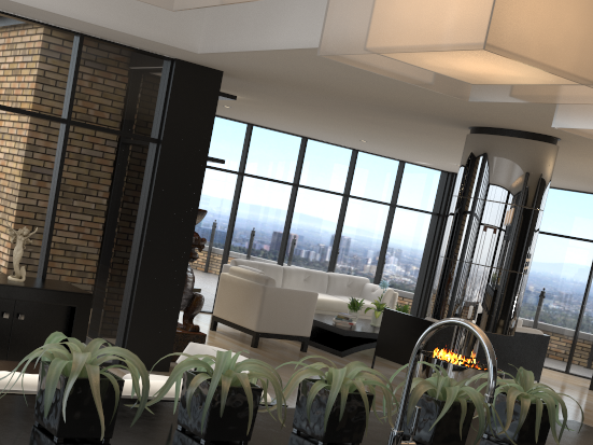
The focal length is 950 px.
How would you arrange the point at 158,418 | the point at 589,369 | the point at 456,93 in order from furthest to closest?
the point at 589,369, the point at 456,93, the point at 158,418

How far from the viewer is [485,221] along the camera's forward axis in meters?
9.03

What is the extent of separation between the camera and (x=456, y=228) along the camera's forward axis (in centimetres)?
924

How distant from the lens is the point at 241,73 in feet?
28.0

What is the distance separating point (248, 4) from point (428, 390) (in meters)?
4.98

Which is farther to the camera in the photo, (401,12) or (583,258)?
(583,258)

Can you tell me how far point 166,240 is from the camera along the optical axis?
843cm

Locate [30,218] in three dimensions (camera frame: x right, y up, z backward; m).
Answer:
(-2.19, 0.04, -7.75)

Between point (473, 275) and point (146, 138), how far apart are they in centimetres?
327

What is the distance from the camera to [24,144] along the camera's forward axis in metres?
7.66

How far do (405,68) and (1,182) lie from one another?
18.5 feet

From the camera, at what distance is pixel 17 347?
707cm

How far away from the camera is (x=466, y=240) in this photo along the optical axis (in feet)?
29.9

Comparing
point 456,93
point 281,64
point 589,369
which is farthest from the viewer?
point 589,369

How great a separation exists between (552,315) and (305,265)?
392cm

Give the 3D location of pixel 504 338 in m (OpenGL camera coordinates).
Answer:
(2.43, -1.38, -11.35)

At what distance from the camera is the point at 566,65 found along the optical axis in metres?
2.14

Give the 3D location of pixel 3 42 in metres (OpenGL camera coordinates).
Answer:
(-2.28, 1.40, -7.47)

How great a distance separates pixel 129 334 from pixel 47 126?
193cm

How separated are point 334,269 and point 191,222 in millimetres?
6521

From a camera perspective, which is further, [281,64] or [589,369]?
[589,369]

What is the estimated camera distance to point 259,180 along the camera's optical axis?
13.9m

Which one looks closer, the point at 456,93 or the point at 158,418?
the point at 158,418
